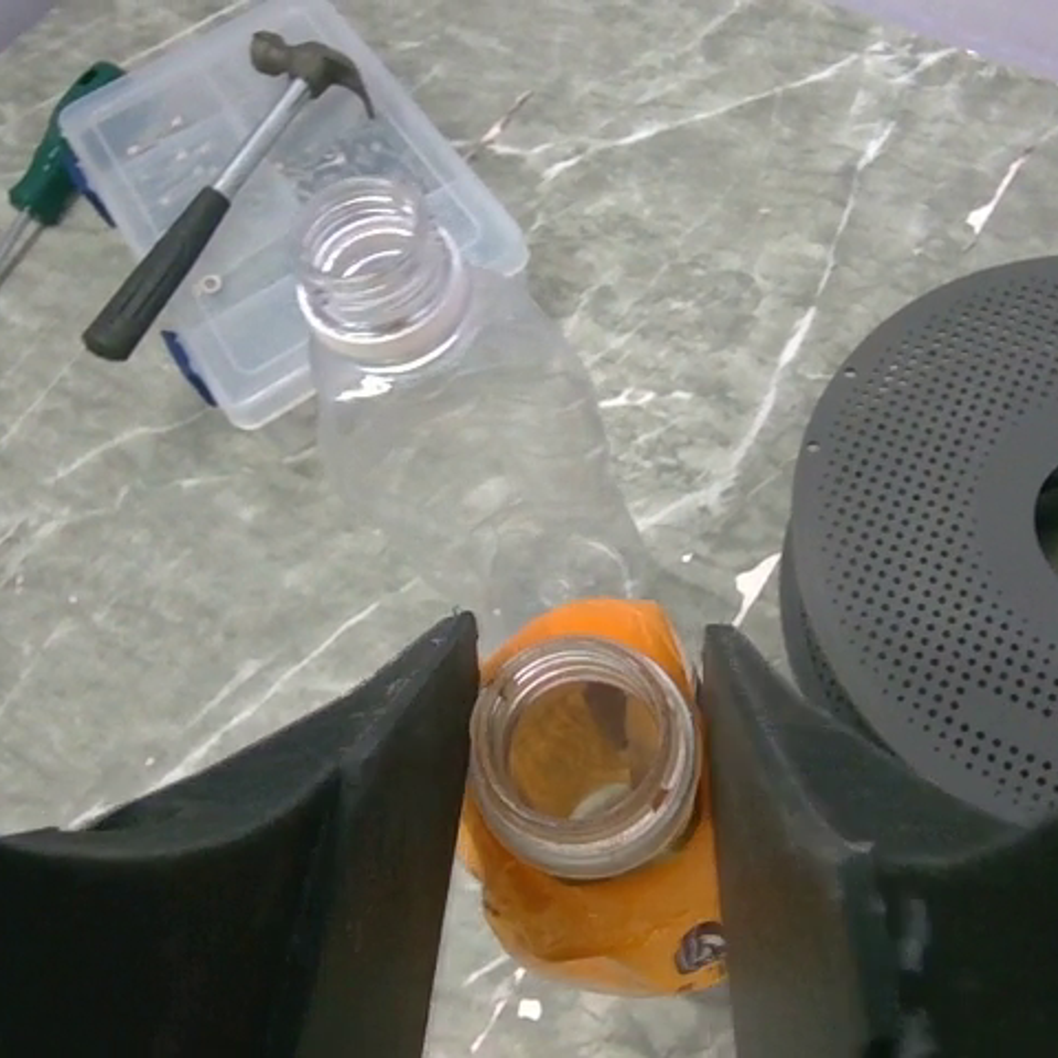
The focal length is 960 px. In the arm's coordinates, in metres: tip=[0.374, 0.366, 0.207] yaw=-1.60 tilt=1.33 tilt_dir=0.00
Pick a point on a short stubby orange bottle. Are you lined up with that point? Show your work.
Short stubby orange bottle: pixel (583, 838)
Where the gripper would land if lowered straight down: (586, 644)
Gap right in the picture ≈ 0.000 m
Gap up in the picture ≈ -0.029 m
Picture right, in the arm's axes = (cos(yaw), sin(yaw)) = (cos(-1.60), sin(-1.60)) = (-0.029, -1.000)
Picture up, in the arm's axes = (-sin(yaw), cos(yaw)) = (1.000, -0.029)
Move = gap right × picture right + gap up × picture up = 0.000 × (-0.029, -1.000) + (-0.029) × (1.000, -0.029) = (-0.029, 0.001) m
Goal = tip + move = (0.374, 0.366) + (-0.029, 0.001) = (0.345, 0.367) m
Distance to move = √((-0.029)² + 0.001²) = 0.029 m
Lined up (within 0.02 m)? 0.029 ≥ 0.02, so no
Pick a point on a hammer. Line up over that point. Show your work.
Hammer: pixel (311, 65)
Where the gripper would land if lowered straight down: (586, 644)
Gap right in the picture ≈ -0.143 m
Gap up in the picture ≈ 0.306 m
Picture right, in the arm's axes = (cos(yaw), sin(yaw)) = (cos(-1.60), sin(-1.60)) = (-0.029, -1.000)
Picture up, in the arm's axes = (-sin(yaw), cos(yaw)) = (1.000, -0.029)
Move = gap right × picture right + gap up × picture up = -0.143 × (-0.029, -1.000) + 0.306 × (1.000, -0.029) = (0.310, 0.134) m
Goal = tip + move = (0.374, 0.366) + (0.310, 0.134) = (0.684, 0.500) m
Distance to move = √(0.310² + 0.134²) = 0.338 m
Lined up before the move (within 0.02 m)? 0.338 ≥ 0.02, so no
